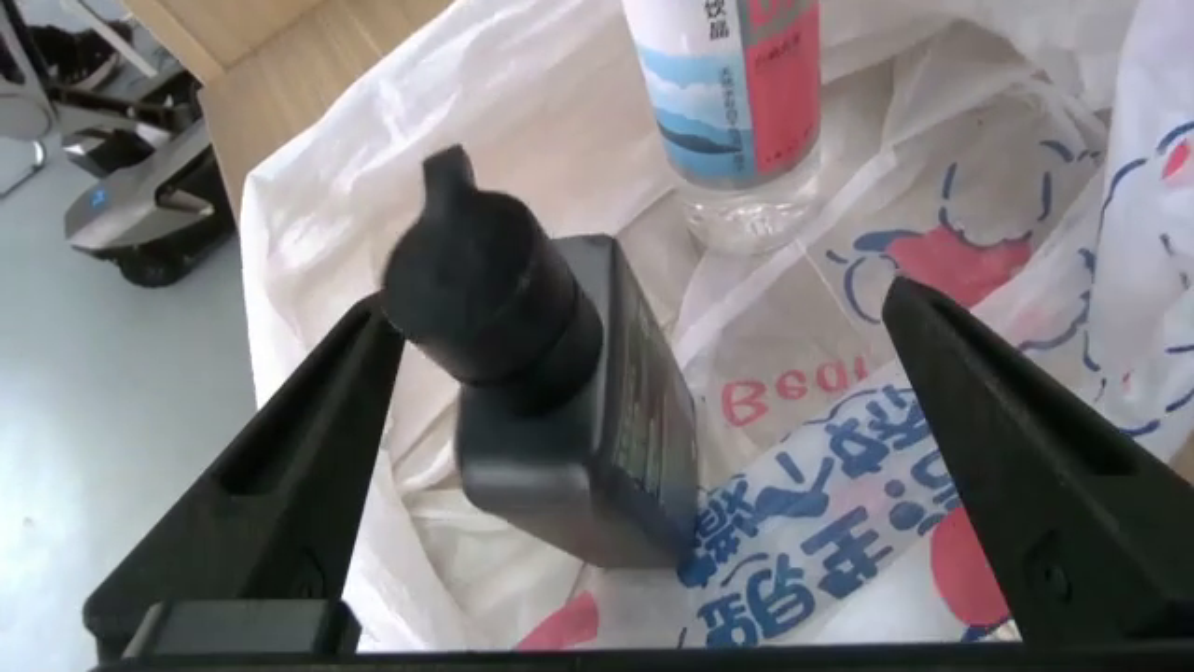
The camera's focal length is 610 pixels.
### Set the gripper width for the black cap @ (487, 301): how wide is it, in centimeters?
2.9cm

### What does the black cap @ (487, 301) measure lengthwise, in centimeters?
4.3cm

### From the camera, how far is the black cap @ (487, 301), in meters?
0.100m

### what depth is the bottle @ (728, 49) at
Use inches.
6.4in

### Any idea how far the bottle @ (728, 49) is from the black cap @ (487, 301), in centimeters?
10.8cm

